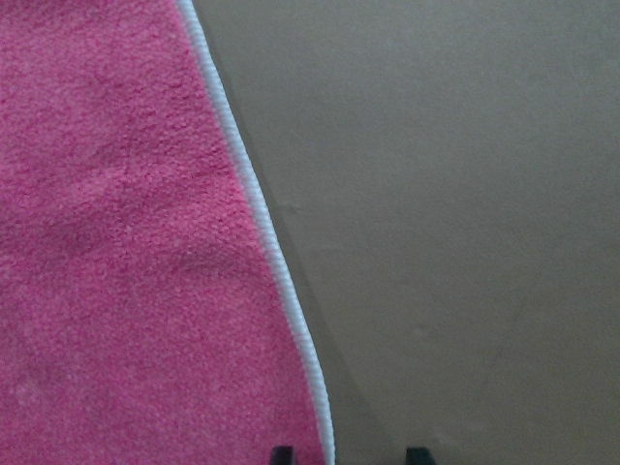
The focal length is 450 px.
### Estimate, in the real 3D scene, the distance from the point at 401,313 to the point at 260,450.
About 70 millimeters, straight-line.

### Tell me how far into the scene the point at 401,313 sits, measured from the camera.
154 millimeters, roughly.

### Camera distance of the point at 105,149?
174 millimeters or so.

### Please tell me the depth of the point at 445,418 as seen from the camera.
It's about 150 millimeters away.

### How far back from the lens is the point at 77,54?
178 millimeters.

